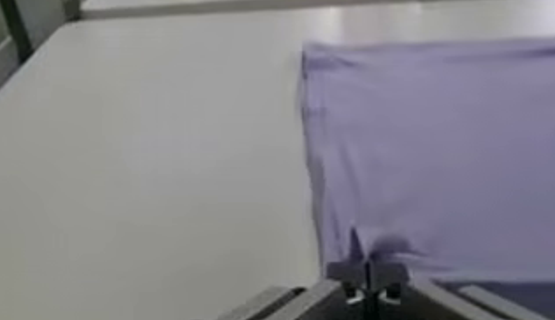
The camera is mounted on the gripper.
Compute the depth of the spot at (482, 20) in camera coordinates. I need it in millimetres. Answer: 615 mm
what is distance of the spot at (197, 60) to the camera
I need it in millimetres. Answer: 588 mm
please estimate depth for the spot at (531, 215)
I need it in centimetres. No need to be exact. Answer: 35 cm
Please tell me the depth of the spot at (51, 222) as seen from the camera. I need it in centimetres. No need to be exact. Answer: 39 cm
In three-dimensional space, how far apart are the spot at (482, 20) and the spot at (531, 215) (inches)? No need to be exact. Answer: 13 in
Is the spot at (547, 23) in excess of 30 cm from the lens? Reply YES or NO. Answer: YES
